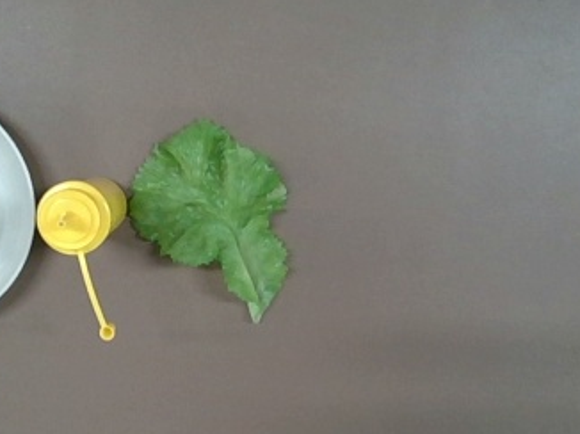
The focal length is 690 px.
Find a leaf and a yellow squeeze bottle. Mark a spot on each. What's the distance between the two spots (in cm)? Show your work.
Leaf: pixel (207, 198), depth ≈ 57.0 cm
Yellow squeeze bottle: pixel (80, 214), depth ≈ 42.9 cm
Gap across the image ≈ 8.3 cm
Depth gap = 57.0 − 42.9 = 14.1 cm
Straight-line distance = √(gap across the image² + depth gap²) = √(8.3² + 14.1²) = 16.4 cm
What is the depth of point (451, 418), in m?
0.620
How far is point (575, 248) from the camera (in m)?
0.593
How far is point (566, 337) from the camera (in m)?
0.607
